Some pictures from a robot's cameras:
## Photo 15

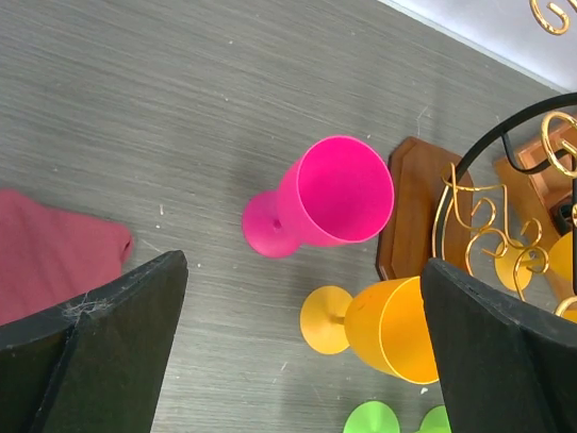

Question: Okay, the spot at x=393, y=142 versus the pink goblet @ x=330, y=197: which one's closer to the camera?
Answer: The pink goblet @ x=330, y=197

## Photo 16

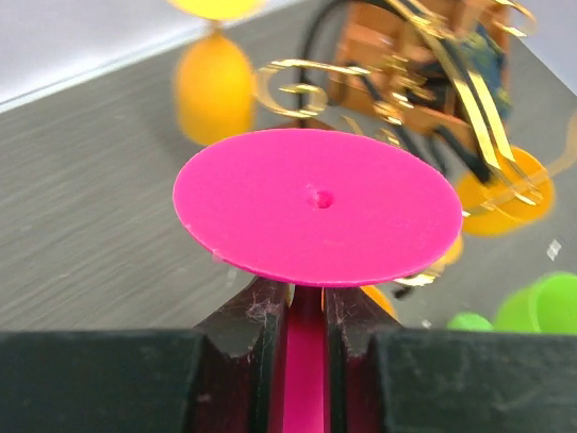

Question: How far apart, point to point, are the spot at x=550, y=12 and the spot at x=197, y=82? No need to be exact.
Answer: Roughly 0.70 m

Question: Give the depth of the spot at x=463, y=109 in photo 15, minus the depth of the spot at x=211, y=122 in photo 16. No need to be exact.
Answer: 0.20 m

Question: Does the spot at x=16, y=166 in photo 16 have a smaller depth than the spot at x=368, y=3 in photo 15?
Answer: Yes

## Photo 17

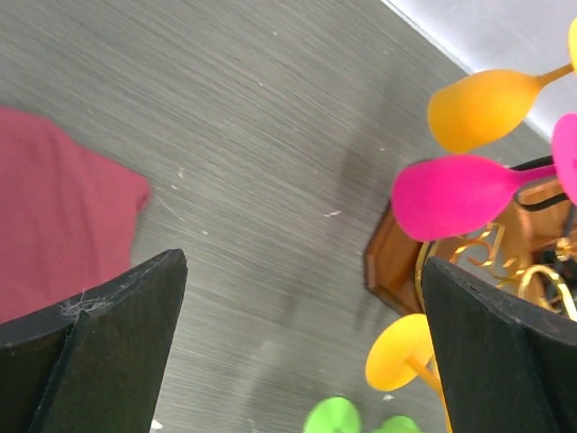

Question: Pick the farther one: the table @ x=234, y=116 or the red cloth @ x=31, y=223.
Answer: The table

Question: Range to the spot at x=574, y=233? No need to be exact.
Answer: Roughly 0.68 m

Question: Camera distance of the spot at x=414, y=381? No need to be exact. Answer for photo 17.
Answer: Roughly 0.54 m

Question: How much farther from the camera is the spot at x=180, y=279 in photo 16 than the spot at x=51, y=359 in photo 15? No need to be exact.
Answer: 0.40 m

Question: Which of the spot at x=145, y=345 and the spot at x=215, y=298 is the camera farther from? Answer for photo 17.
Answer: The spot at x=215, y=298

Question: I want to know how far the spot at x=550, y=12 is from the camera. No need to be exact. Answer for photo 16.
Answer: Roughly 0.72 m

